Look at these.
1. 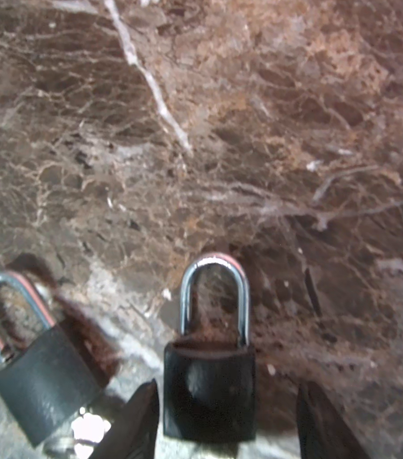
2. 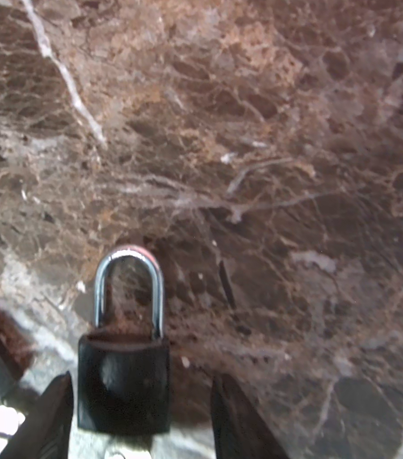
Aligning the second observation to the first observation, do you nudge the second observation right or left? right
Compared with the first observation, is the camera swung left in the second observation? no
